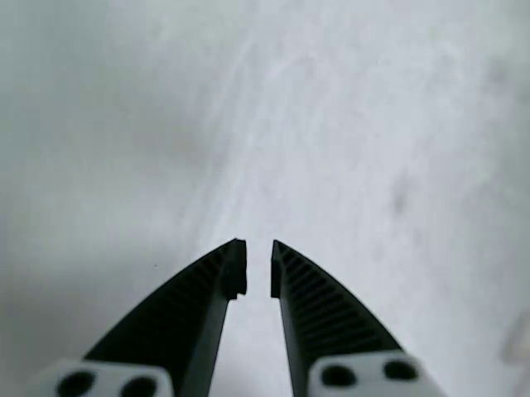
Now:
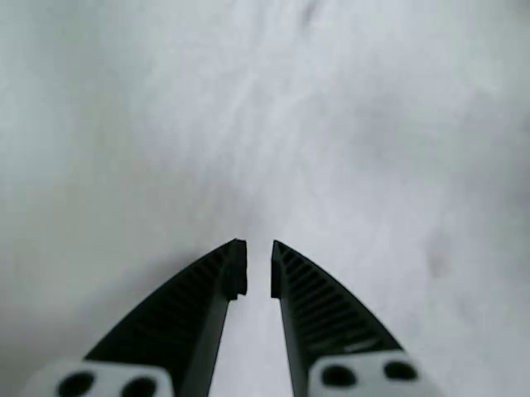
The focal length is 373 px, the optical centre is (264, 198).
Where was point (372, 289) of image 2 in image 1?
[349, 223]
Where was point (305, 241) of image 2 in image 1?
[295, 186]
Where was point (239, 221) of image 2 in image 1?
[240, 169]
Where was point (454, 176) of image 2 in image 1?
[421, 130]
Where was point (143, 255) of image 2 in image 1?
[161, 199]
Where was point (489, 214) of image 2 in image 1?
[448, 162]
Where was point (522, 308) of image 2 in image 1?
[468, 237]
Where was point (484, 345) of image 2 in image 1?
[436, 265]
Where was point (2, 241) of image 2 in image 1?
[38, 188]
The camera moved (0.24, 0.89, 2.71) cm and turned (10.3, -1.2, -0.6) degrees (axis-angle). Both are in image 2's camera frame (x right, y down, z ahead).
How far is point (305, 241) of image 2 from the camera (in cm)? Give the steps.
Match in image 1: (295, 186)
Lens distortion: small
With the camera's turn undone = (295, 186) rotated by (-10.3, 1.2, 0.6) degrees = (303, 254)
Disparity in y = 254 - 241 = 13 px
Pixels from centre = 254 - 198 = 56 px
Depth = (focal length * move down - pixels from centre * move ahead) / disparity = (373 * 0.89 - 56 * 2.71) / 13 = (331.97 - 151.76) / 13 = 180.21 / 13 = 13.9 cm
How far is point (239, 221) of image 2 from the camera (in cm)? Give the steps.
Match in image 1: (240, 169)
Lens distortion: small
With the camera's turn undone = (240, 169) rotated by (-10.3, 1.2, 0.6) degrees = (248, 236)
Disparity in y = 236 - 221 = 15 px
Pixels from centre = 236 - 198 = 38 px
Depth = (focal length * move down - pixels from centre * move ahead) / disparity = (373 * 0.89 - 38 * 2.71) / 15 = (331.97 - 102.98) / 15 = 228.99 / 15 = 15.3 cm
